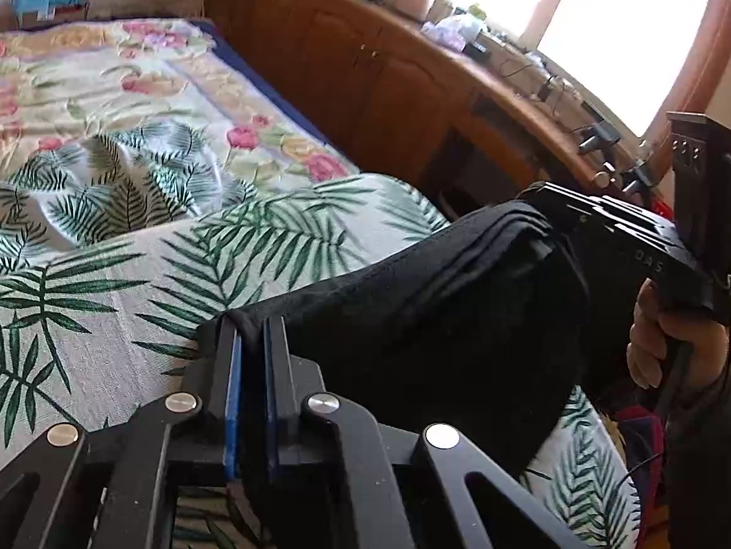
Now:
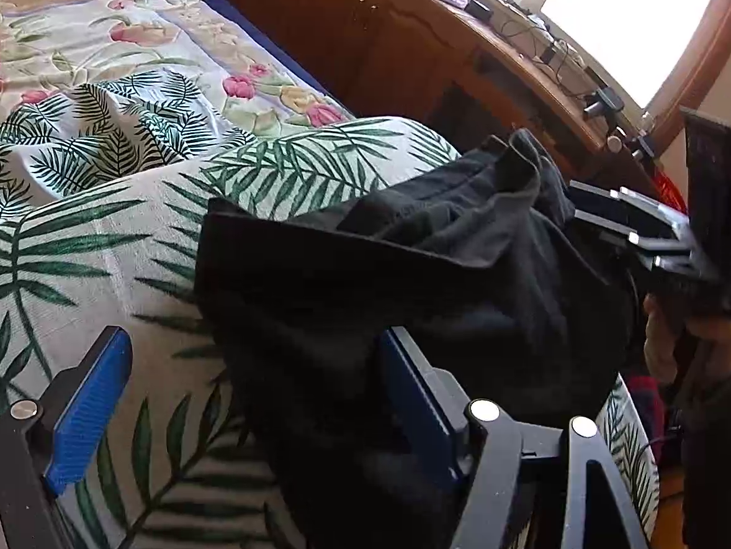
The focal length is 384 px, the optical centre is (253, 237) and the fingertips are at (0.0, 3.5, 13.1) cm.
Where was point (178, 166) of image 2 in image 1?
[174, 224]
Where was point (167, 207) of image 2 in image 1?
[163, 259]
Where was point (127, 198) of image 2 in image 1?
[131, 251]
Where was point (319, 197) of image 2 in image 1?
[290, 250]
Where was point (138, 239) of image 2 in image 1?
[139, 284]
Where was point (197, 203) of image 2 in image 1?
[186, 256]
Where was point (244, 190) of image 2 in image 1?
[225, 246]
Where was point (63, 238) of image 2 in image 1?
[80, 281]
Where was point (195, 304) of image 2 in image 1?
[182, 336]
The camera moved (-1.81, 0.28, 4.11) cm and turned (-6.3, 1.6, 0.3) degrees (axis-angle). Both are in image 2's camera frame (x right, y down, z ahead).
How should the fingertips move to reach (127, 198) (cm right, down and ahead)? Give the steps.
Same point in image 1: (131, 251)
Lens distortion: too large to triangulate
Estimated depth ~ 15.8 cm
Right of the camera ~ -5.4 cm
Down from the camera ~ -1.7 cm
From the fingertips = (right, down, depth) - fingertips = (-5.4, -1.7, 15.8) - (0.0, 3.5, 13.1) = (-5.4, -5.2, 2.7) cm
Between the fingers? no
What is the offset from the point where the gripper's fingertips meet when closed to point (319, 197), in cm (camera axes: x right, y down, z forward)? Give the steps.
Same point in image 1: (290, 250)
Lens distortion: small
Corrected for the turn = (290, 250) rotated by (6.3, -1.6, -0.3) degrees = (279, 208)
Shift in x = 279 - 319 = -40 px
Pixels from centre = 279 - 253 = 26 px
Depth = (focal length * move right - pixels from centre * move ahead) / shift = (384 * (-1.81) - 26 * 4.11) / (-40) = (-695.04 - 106.86) / (-40) = -801.9 / (-40) = 20.0 cm
Right of the camera = (x - centre x) * depth / focal length = (319 - 253) * 20.0 / 384 = 3.4 cm
Down from the camera = (y - centre y) * depth / focal length = (197 - 237) * 20.0 / 384 = -2.1 cm
From the fingertips = (right, down, depth) - fingertips = (3.4, -2.1, 20.0) - (0.0, 3.5, 13.1) = (3.4, -5.6, 6.9) cm
Between the fingers? no
